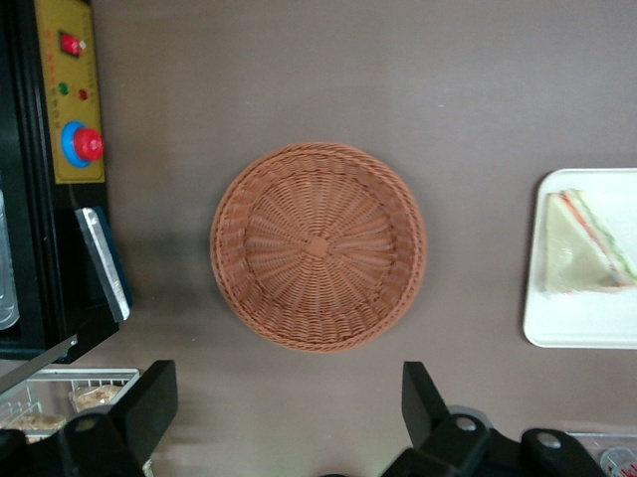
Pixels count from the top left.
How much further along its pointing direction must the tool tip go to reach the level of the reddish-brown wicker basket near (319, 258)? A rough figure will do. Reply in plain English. Only counting the approach direction, the reddish-brown wicker basket near (319, 258) is forward of the fingertip plane by 16 in.
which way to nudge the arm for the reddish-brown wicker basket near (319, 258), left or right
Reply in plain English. Horizontally, the reddish-brown wicker basket near (319, 258) is offset from the gripper to the right.
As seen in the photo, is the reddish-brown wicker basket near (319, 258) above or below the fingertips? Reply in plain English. In the photo, the reddish-brown wicker basket near (319, 258) is above the fingertips.
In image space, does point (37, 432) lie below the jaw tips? Yes.
